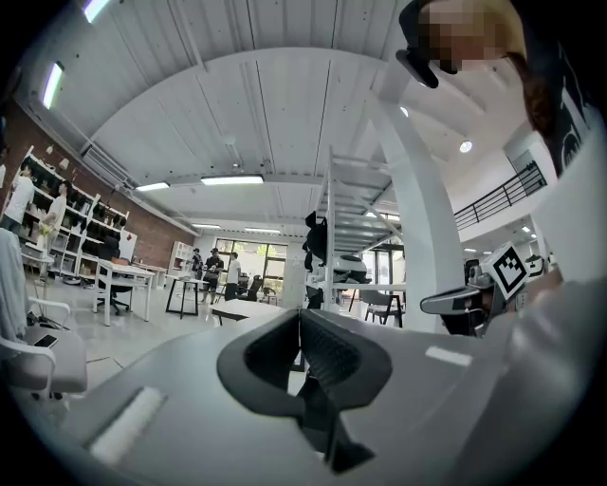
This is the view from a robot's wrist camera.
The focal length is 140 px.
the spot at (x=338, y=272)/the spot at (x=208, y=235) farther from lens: spot at (x=208, y=235)
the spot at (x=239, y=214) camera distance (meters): 4.5
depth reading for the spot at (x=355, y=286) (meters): 0.7
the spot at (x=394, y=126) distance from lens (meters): 0.8
